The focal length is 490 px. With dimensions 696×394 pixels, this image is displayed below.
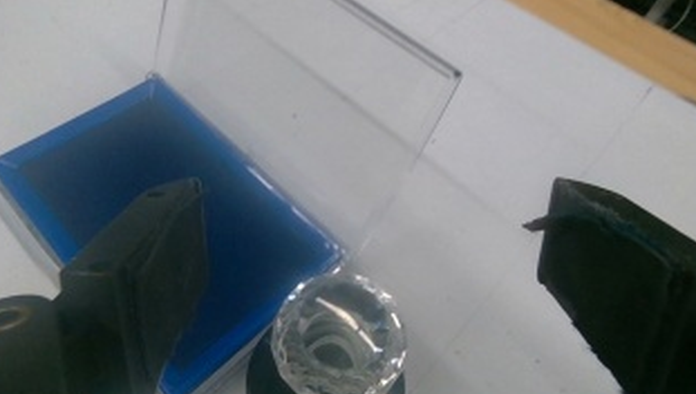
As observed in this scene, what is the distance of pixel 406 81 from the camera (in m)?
0.164

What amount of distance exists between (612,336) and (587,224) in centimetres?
1.9

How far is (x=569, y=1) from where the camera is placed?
37.9 cm

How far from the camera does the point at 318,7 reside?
17.7 cm

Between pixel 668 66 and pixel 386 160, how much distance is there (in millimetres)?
236

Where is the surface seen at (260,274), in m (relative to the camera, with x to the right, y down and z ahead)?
(-0.034, 0.030, 0.187)

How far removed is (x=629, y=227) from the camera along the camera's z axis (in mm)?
78

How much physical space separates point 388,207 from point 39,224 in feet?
0.480

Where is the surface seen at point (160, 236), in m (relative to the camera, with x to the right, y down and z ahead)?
(-0.029, 0.006, 0.075)

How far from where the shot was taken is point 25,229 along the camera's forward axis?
0.658 feet

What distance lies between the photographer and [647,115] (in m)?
0.286

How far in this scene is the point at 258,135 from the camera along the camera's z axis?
24.3 cm

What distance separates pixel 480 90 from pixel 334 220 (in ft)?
0.409

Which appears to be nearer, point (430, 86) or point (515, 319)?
point (430, 86)

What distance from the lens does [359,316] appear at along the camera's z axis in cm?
12.1

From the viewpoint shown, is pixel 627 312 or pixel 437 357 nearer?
pixel 627 312

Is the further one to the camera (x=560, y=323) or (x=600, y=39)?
(x=600, y=39)

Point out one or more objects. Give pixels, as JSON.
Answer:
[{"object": "faceted clear knob", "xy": [339, 343]}]
